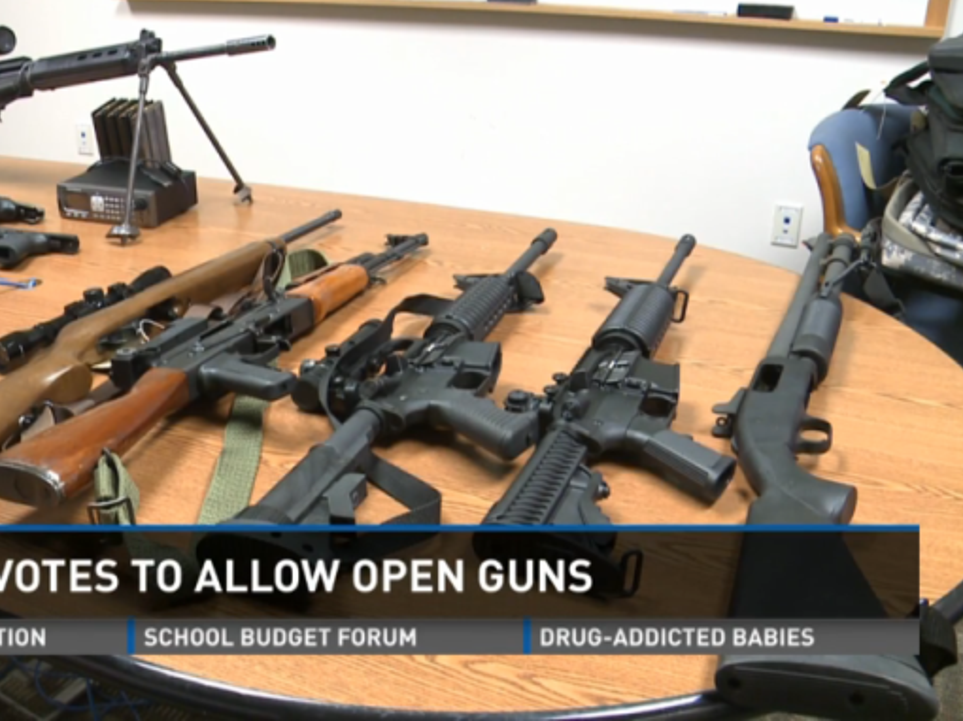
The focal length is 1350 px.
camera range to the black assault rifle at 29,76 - 3.79 metres.
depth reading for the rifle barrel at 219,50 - 3.44 metres.
